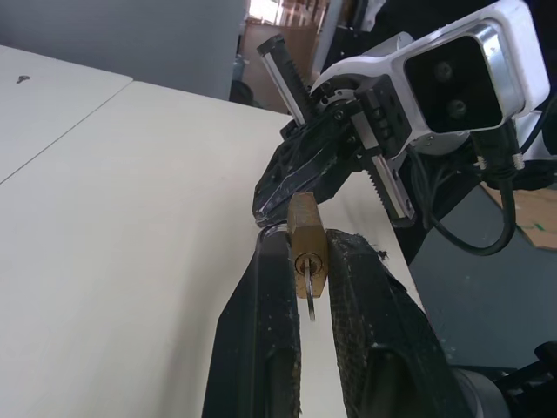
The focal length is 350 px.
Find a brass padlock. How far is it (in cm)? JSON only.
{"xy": [305, 236], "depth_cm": 9.5}
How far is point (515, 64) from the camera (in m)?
0.13
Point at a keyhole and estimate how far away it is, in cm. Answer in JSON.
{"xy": [307, 260], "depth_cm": 9.7}
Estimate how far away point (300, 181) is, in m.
0.14
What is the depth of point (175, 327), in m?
0.23
